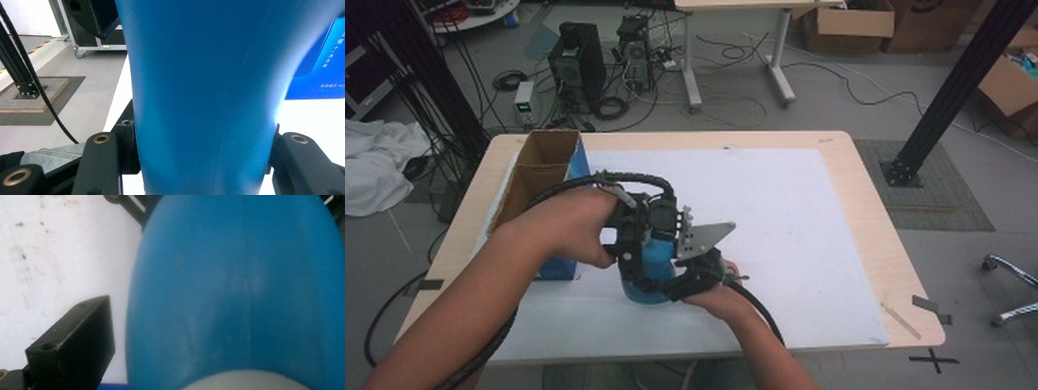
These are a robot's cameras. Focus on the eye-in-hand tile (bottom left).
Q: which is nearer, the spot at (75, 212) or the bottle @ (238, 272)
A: The bottle @ (238, 272).
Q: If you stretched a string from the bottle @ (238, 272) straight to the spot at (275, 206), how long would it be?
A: 20 millimeters.
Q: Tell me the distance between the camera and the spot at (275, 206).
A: 66 millimeters.
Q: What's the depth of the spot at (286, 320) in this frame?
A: 60 millimeters.
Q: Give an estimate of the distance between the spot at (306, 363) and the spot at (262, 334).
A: 13 millimeters.
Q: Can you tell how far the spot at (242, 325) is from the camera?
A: 60 millimeters.
